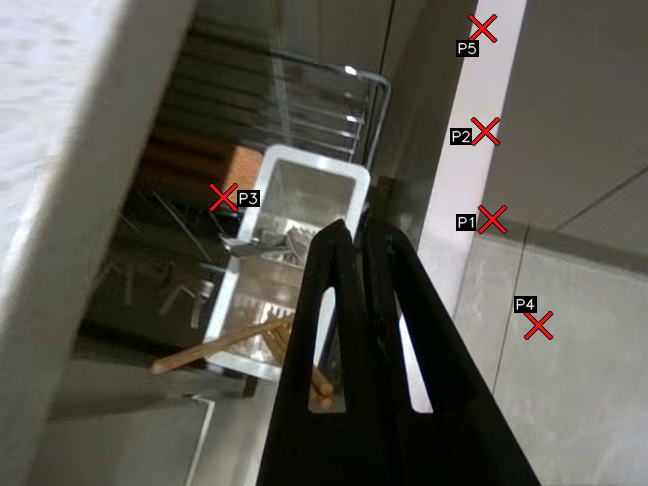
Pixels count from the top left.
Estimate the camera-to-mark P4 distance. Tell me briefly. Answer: The camera is separated from mark P4 by 97.6 centimetres.
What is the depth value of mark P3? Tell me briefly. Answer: The estimated depth of mark P3 from the camera is 44.2 centimetres.
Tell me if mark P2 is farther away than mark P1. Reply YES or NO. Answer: NO
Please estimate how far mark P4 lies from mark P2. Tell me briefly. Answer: Mark P4 and mark P2 sit about 85.2 centimetres from each other.
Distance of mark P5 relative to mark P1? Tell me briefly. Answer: The actual distance between mark P1 and mark P5 is close to 83.9 centimetres.
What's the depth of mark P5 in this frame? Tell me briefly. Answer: The range from the camera to mark P5 is 21.3 centimetres.
